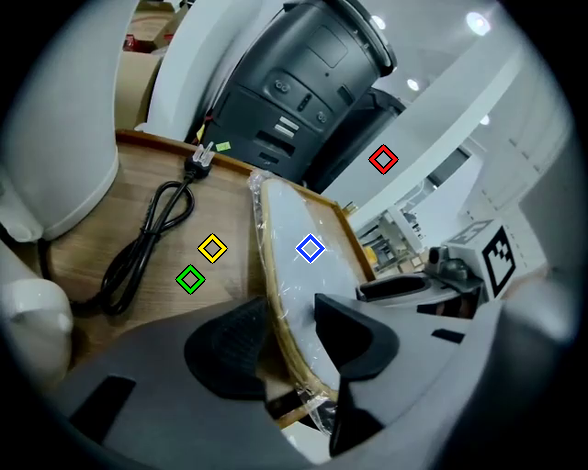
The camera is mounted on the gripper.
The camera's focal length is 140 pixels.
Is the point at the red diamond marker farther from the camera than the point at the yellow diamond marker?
yes
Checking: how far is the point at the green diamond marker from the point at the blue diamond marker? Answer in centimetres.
roughly 11.5 cm
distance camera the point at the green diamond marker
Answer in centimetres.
roughly 9.4 cm
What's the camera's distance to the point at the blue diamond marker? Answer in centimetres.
roughly 14.3 cm
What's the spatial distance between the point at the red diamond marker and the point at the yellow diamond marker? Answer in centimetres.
roughly 71.8 cm
